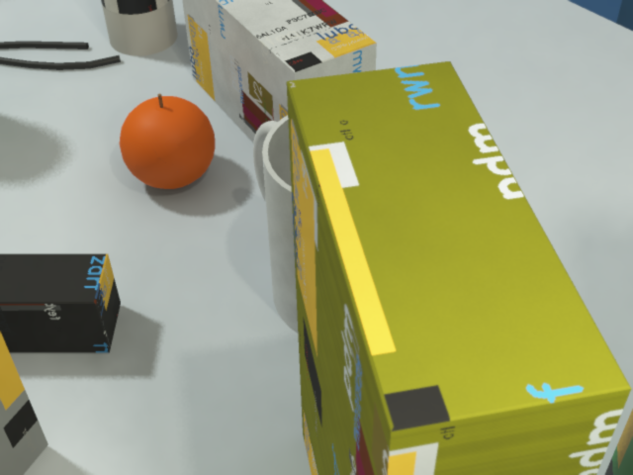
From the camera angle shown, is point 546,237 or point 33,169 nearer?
point 546,237

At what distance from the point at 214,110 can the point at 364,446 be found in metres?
0.474

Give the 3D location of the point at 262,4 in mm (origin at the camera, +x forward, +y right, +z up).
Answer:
(605, -38, 163)

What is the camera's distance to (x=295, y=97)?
304 millimetres

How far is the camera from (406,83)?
0.309 metres

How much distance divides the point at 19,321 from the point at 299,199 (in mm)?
242

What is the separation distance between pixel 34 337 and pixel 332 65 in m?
0.251

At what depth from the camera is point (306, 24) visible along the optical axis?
0.585 m

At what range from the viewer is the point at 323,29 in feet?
1.903

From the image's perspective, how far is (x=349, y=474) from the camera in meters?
0.297

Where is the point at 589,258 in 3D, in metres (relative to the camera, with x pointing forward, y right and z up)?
(0.566, 0.179, -0.014)

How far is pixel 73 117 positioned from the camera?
0.684 metres

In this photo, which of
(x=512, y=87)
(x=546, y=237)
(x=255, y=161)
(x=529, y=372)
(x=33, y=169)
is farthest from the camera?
(x=512, y=87)

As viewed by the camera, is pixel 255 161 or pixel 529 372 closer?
pixel 529 372

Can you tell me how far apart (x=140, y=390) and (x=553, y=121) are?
38.0 centimetres

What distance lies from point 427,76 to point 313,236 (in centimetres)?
7.2

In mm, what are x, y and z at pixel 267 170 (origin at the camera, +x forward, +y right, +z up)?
(456, -26, 35)

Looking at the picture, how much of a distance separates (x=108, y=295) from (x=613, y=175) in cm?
36.6

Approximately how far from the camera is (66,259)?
506 millimetres

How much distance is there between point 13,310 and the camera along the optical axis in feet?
1.598

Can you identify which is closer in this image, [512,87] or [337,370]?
[337,370]

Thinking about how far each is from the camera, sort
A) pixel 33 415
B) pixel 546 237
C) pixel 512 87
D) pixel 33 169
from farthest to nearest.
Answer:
pixel 512 87, pixel 33 169, pixel 33 415, pixel 546 237

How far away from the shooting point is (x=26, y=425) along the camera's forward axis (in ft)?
1.458
